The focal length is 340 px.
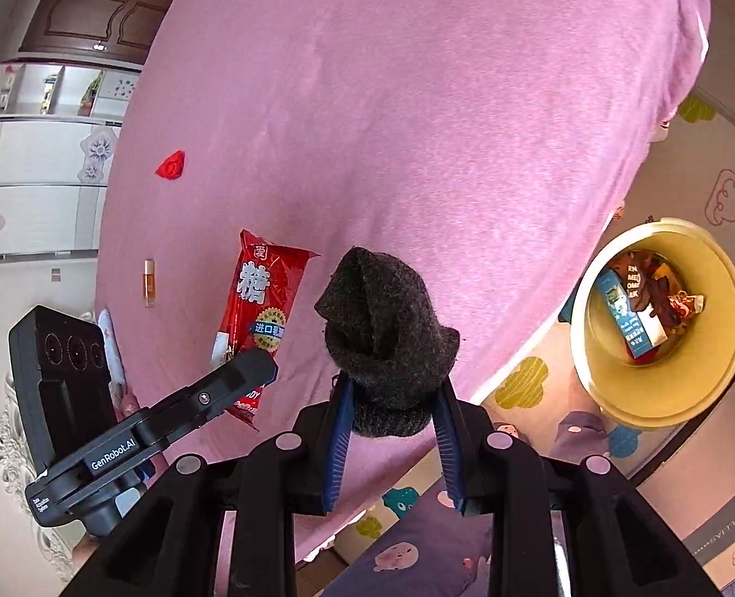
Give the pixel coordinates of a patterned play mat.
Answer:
(728, 202)

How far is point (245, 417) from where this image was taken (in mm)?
157

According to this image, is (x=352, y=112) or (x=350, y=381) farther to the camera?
(x=352, y=112)

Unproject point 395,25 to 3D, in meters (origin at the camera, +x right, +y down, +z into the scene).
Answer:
(0.021, -0.252, 0.230)

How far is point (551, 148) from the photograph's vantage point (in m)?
0.18

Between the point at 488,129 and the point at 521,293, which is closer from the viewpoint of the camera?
the point at 488,129

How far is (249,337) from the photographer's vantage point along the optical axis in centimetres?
16.5

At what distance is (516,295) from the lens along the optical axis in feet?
0.75

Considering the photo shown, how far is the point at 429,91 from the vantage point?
0.22 m

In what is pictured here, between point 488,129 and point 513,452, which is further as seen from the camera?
point 488,129

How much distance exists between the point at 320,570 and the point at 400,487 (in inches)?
25.15

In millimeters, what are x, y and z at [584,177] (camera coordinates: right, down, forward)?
(146, -83, 181)

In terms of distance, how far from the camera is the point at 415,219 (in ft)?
0.79

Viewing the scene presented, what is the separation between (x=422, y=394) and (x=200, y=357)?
0.55 metres

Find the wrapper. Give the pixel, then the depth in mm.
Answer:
(262, 300), 167 mm

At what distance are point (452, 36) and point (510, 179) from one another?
131 mm

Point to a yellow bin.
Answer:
(718, 354)

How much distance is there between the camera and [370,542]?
102.6 cm

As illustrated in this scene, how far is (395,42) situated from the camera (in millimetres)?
232

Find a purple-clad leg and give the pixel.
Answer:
(424, 565)

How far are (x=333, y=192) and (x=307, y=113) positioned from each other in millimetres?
109

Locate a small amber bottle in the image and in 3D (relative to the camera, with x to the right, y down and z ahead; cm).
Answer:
(149, 282), at (-55.1, -3.8, 70.8)
